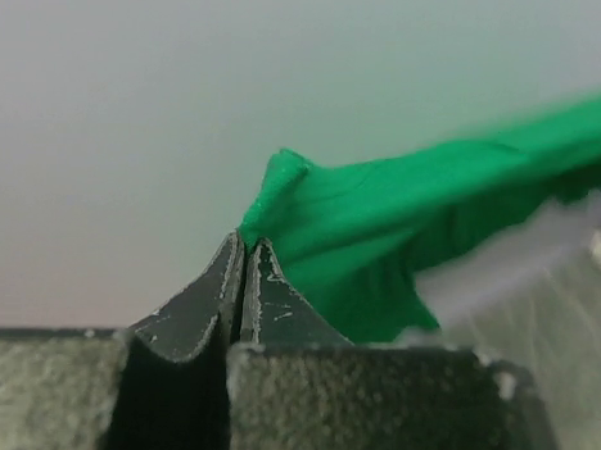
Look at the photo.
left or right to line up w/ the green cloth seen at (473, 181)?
right
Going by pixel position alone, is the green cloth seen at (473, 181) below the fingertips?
no
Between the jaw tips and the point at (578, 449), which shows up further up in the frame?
the jaw tips
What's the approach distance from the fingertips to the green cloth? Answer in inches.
1.8 inches
